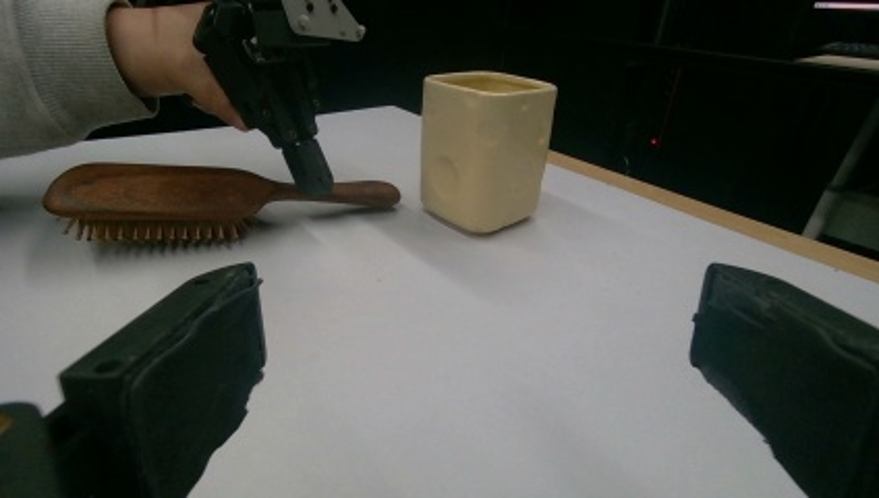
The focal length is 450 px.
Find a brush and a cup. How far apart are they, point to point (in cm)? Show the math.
Brush: at (127, 202), depth ~ 29.8 cm
Cup: at (486, 108), depth ~ 30.5 cm
Difference in the image plane ~ 24.8 cm
Depth difference = 30.5 - 29.8 = 0.7 cm
Straight-line distance = sqrt(difference in the image plane**2 + depth difference**2) = sqrt(24.8**2 + 0.7**2) = 24.8 cm
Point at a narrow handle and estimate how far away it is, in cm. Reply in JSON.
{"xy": [370, 194], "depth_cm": 37.4}
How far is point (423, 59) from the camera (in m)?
1.34
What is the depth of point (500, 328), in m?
0.26
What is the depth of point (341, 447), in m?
0.19
